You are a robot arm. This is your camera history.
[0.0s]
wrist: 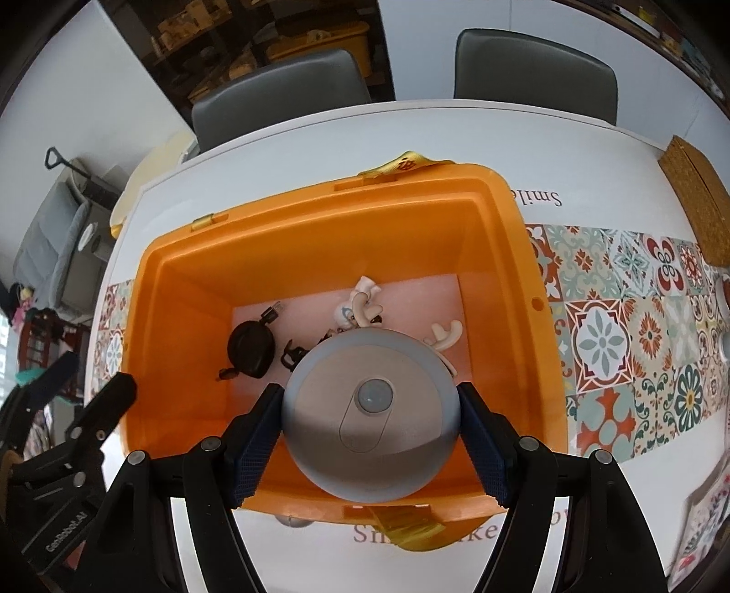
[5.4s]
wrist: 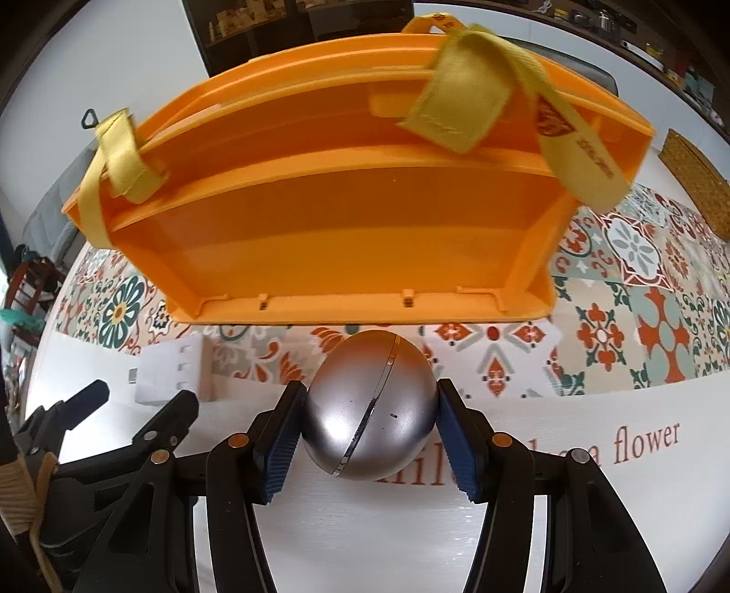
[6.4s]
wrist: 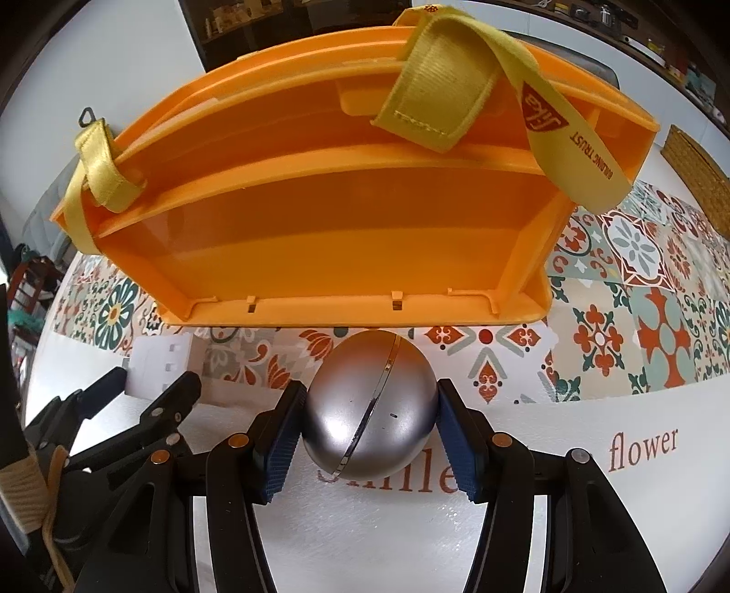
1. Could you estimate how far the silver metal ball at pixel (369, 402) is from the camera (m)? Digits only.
0.095
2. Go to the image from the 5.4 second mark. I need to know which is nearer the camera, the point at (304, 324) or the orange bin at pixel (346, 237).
orange bin at pixel (346, 237)
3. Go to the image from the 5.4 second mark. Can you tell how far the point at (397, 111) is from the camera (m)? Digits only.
0.061
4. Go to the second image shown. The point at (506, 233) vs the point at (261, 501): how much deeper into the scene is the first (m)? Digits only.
0.057
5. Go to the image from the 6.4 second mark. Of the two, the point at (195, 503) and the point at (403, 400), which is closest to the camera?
point at (403, 400)
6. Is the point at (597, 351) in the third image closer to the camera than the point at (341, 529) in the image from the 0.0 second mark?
Yes.
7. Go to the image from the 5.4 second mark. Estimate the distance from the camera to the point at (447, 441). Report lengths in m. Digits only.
0.096
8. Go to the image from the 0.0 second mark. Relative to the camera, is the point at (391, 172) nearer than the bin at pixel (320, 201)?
Yes.
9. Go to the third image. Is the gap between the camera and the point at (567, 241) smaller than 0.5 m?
Yes.
